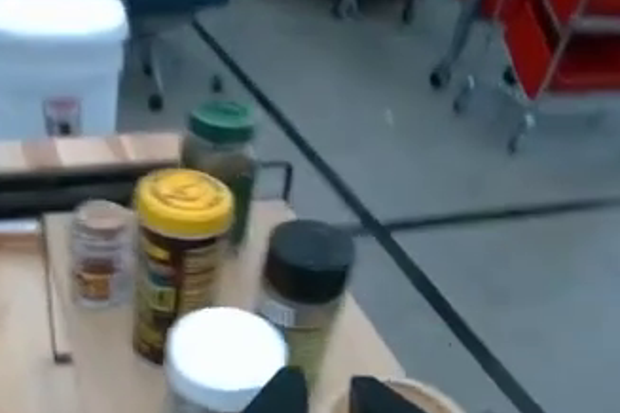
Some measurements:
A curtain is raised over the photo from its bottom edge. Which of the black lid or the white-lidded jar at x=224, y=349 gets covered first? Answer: The white-lidded jar
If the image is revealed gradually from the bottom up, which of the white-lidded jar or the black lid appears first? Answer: The white-lidded jar
